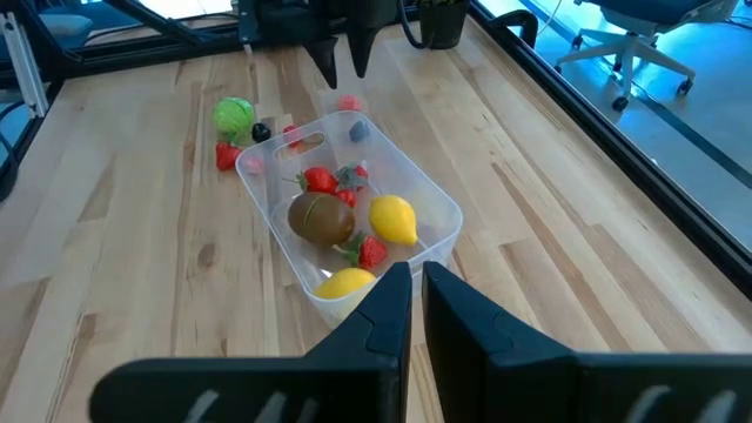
- viewer distance to the strawberry at (226, 152): 18 in
